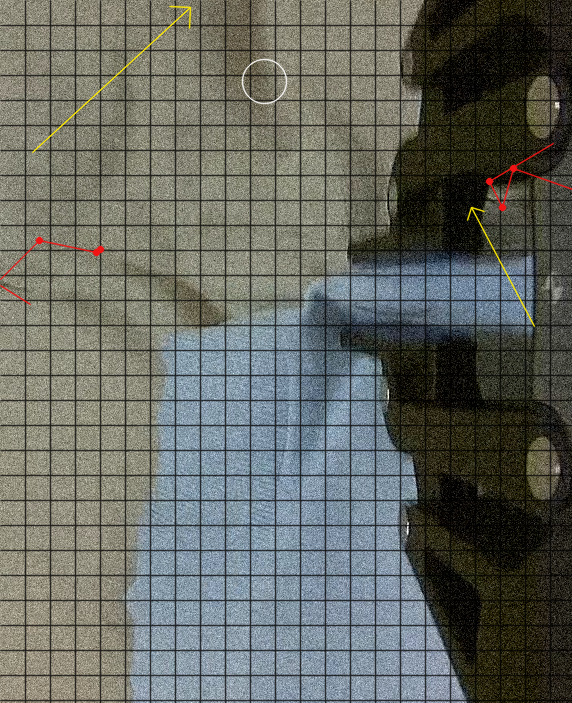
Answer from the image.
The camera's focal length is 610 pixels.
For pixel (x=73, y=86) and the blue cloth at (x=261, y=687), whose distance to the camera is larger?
pixel (x=73, y=86)
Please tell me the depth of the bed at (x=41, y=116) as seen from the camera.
9.7 inches
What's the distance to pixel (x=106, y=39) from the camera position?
8.5 inches
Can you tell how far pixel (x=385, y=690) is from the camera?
5.6 inches
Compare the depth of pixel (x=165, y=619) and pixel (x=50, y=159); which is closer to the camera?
pixel (x=165, y=619)
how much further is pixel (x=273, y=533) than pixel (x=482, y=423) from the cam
3.5 inches
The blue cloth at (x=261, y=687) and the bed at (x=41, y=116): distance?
9.7 inches
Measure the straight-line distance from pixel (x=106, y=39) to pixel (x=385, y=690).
9.8 inches
